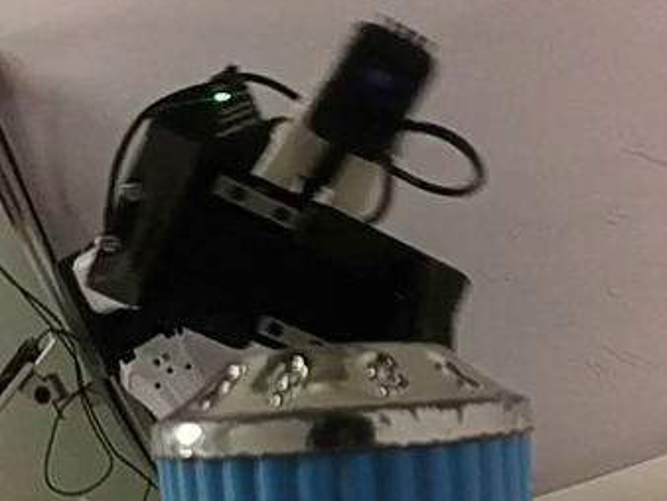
Prompt: Farther one, the surface at (537, 330) or the surface at (356, 369)?
Response: the surface at (537, 330)

Prompt: For the log: distance between the surface at (521, 95) and the surface at (500, 500)? No need to be exact.
Response: 60 cm

Prompt: Quick one: depth of the surface at (324, 60)? No need to be exact.
Response: 66 cm

Prompt: What's the front-to-back distance from the surface at (500, 500) to the surface at (519, 334), relative to the camera? No need to be exact.
Response: 60 cm

Prompt: What's the distance to the surface at (598, 294) from the camera position? No need to be exact.
Response: 63 cm

Prompt: How far apart, point to point, are the surface at (356, 369) and the surface at (537, 330)? No need to be exact.
Response: 63 cm

Prompt: Depth reading at the surface at (521, 95)? No need to be exact.
Response: 61 cm

Prompt: Checking: how far is the surface at (598, 294) from the surface at (519, 334)? No need to be exact.
Response: 9 cm

